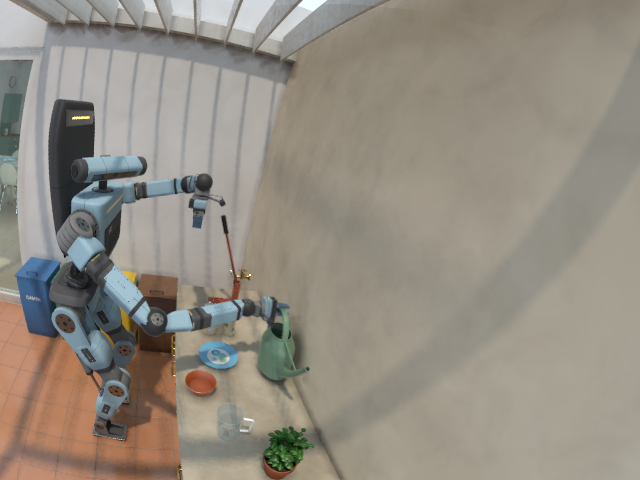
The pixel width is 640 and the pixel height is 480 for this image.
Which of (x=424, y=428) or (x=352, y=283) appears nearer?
(x=424, y=428)

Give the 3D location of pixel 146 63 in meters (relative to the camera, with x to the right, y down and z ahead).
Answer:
(-1.236, -1.258, 1.636)

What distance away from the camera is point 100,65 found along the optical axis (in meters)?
1.492

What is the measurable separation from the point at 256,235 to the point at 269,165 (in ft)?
1.722

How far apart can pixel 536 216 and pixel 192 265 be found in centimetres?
242.4

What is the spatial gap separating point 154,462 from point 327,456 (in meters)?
1.181

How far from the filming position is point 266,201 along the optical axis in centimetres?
206.3

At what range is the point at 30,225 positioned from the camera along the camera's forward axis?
1651mm

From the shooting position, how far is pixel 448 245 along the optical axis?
642mm

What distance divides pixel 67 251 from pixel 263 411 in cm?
95.1

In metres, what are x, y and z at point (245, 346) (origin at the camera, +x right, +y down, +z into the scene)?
(-0.376, 0.537, 1.421)

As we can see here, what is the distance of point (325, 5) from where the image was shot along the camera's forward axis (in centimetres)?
116.9

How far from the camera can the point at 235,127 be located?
208.3 cm

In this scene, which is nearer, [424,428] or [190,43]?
[424,428]

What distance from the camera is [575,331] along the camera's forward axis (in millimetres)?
350

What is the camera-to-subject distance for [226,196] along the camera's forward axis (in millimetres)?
2263

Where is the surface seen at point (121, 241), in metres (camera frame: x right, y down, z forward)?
(-1.590, 0.012, 2.048)

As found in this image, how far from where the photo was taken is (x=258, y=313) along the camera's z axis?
1205mm

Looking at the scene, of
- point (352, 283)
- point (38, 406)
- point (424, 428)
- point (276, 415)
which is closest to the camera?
point (424, 428)

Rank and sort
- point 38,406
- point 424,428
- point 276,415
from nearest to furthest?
point 424,428 < point 276,415 < point 38,406

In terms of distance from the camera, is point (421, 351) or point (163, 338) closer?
point (421, 351)

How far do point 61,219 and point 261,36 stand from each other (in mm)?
1508

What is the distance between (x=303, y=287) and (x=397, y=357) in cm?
65.8
